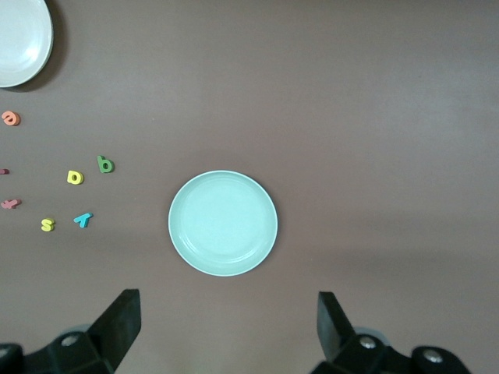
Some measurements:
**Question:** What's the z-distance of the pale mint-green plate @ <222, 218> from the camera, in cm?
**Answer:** 56.7

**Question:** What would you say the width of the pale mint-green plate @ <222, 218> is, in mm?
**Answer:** 197

